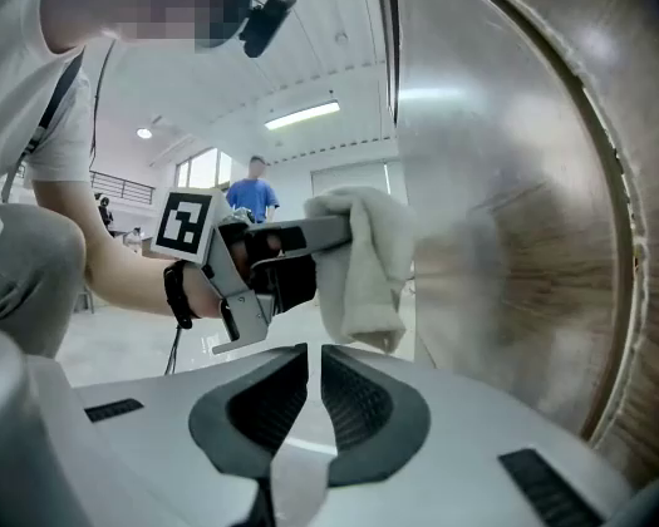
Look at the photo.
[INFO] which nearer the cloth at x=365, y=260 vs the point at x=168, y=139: The cloth at x=365, y=260.
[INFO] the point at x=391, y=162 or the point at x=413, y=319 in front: The point at x=413, y=319.
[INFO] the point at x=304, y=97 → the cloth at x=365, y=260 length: 12 feet.
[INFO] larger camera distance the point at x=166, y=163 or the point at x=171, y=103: The point at x=166, y=163.
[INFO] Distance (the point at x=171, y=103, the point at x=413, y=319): 14 feet.
